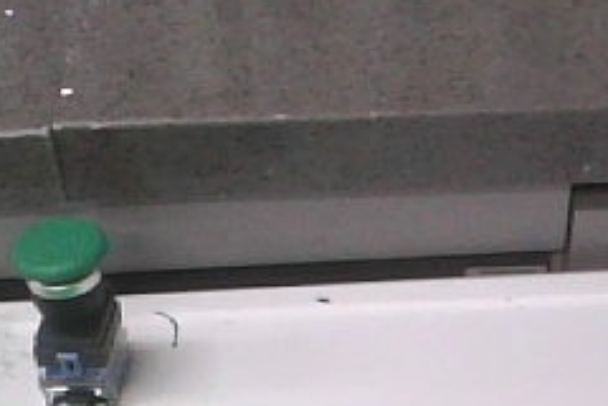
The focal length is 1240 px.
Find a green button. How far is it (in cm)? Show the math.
Pixel: (62, 249)
Edges: (13, 252), (105, 252)
Size in pixels = 105 − 13 = 92 px
Actual size ≈ 3.6 cm
Distance from the camera = focal length × actual size ÷ size in pixels = 1240 × 3.6 ÷ 92 = 48.5 cm
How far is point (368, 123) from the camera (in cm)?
53.1
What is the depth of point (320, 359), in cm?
55.2
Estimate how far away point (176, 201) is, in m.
0.554
